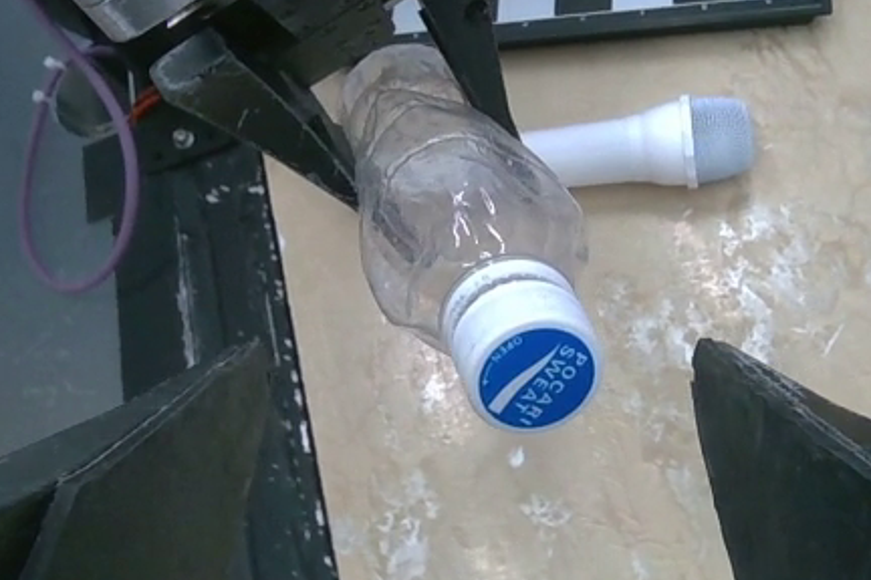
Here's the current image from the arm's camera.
If this photo were mirrored horizontally, on which side of the white microphone @ <694, 141> would the gripper appear, right or left?
[1] right
[2] left
Answer: [1]
Would a stick that only spans the distance from the camera to the white microphone @ <694, 141> be long enough to touch the white cap @ <519, 333> from the camera?
[1] yes
[2] no
Answer: [1]
Gripper shoves the white microphone @ <694, 141> sideways, camera view: which way does it go, left or right?
[1] right
[2] left
Answer: [1]
Suppose a laser rangefinder on the camera measures both. Which reflection returns sooner, the white cap @ <519, 333> or the white microphone @ <694, 141>?
[1] the white cap
[2] the white microphone
Answer: [1]
